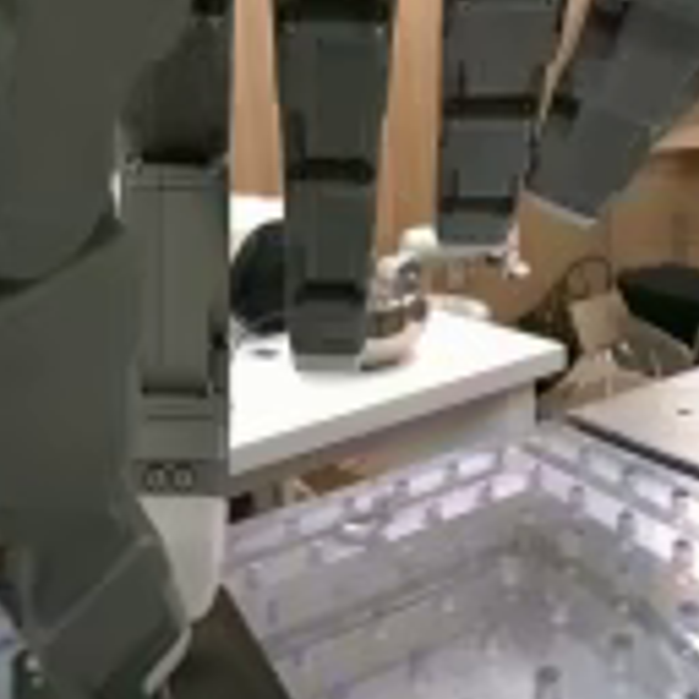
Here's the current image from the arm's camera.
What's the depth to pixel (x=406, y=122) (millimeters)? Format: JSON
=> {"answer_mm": 2874}
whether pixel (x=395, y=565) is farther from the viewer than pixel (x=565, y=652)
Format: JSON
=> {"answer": true}
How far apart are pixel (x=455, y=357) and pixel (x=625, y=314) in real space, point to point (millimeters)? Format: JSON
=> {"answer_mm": 2007}
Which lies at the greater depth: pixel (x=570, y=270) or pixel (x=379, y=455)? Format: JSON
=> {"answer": "pixel (x=570, y=270)"}
